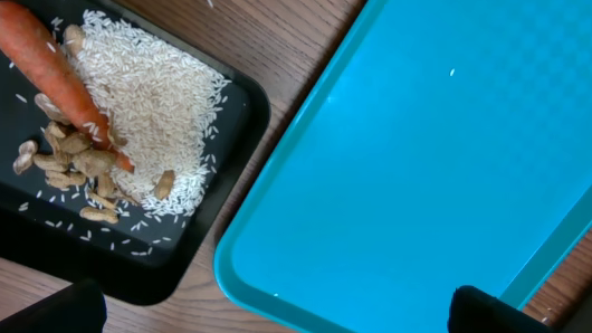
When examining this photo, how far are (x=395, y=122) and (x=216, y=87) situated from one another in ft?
0.477

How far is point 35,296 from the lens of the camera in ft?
0.936

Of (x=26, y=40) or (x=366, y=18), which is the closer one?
(x=26, y=40)

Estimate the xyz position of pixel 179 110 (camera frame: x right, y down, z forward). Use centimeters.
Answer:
(-8.5, -4.1, 26.0)

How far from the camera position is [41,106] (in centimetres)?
24.0

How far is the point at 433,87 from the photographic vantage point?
0.974 ft

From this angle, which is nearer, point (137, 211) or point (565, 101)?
point (137, 211)

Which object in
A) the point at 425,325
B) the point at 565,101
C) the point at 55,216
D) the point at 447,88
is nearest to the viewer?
the point at 55,216

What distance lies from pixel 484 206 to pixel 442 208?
42 millimetres

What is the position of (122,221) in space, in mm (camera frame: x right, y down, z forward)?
(-137, 44, 279)

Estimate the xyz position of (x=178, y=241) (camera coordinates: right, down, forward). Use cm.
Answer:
(-9.7, 6.2, 29.2)

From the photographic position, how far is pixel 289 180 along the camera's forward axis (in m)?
0.296

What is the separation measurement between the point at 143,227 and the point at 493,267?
0.331 meters

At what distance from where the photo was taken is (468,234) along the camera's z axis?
347mm

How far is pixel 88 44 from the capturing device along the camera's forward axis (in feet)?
0.775

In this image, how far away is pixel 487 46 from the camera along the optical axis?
29.6 cm

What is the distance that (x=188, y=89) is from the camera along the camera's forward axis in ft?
0.847

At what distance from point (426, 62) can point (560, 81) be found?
126mm

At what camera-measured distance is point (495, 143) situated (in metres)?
0.323

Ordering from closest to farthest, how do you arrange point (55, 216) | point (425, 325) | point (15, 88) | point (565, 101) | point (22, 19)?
point (22, 19) → point (15, 88) → point (55, 216) → point (565, 101) → point (425, 325)

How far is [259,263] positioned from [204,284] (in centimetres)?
5.2

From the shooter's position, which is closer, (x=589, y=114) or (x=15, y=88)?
(x=15, y=88)

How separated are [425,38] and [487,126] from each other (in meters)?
0.097
